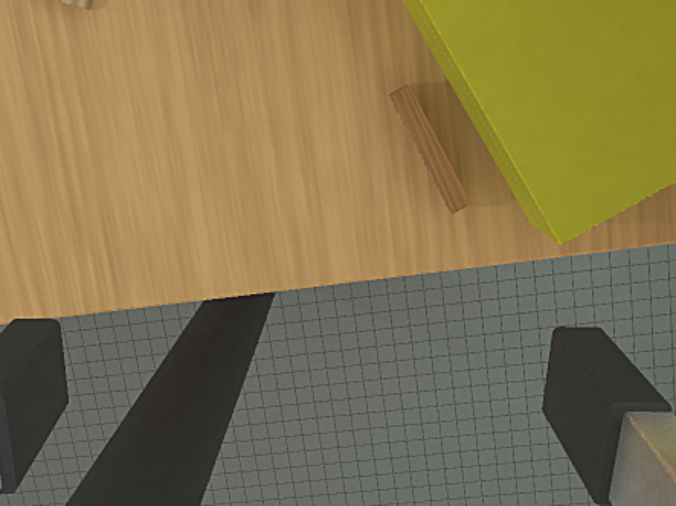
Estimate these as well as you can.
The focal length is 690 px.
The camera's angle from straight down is 14°.
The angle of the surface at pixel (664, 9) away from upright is 90°.
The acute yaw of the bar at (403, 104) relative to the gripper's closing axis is 60°.
